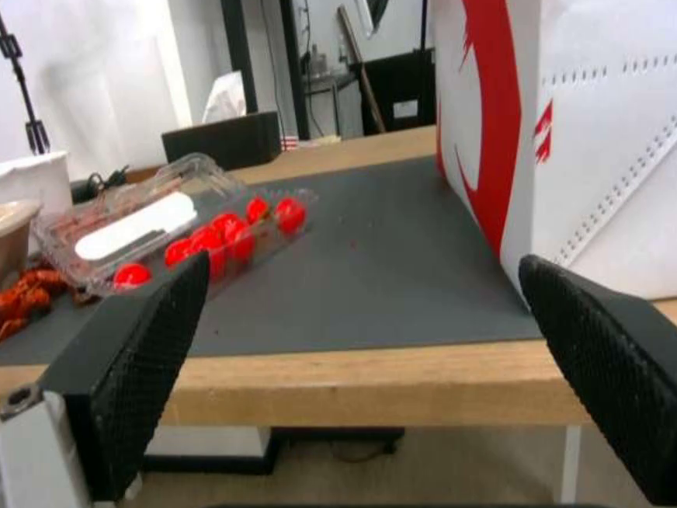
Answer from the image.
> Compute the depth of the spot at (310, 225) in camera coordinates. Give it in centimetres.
41.5 centimetres
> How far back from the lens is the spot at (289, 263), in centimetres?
34.6 centimetres
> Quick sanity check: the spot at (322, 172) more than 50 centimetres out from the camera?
yep
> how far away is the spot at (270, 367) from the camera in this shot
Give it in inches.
9.1 inches
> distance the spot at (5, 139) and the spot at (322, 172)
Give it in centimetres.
92.9 centimetres
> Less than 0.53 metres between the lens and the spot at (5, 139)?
nope
